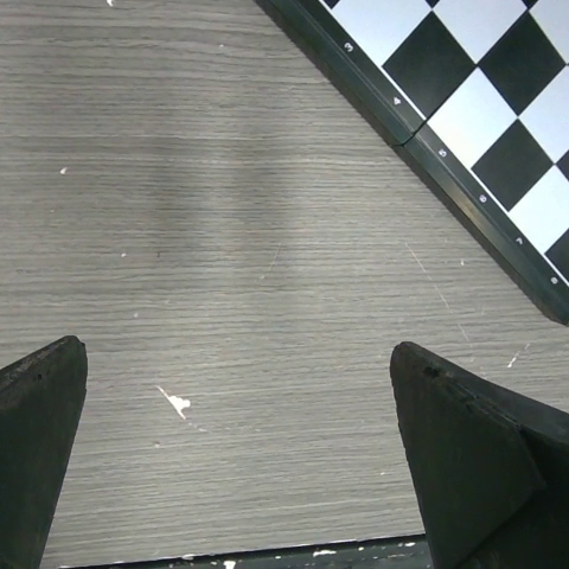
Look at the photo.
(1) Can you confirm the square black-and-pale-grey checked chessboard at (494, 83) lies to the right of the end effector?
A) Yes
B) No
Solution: A
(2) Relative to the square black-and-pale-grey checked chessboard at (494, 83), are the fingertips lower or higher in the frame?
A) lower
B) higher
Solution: A
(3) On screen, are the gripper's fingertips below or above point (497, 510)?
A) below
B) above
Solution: B
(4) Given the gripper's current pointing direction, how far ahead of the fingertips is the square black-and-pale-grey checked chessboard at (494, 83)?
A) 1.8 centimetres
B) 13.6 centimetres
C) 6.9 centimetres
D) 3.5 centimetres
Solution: B
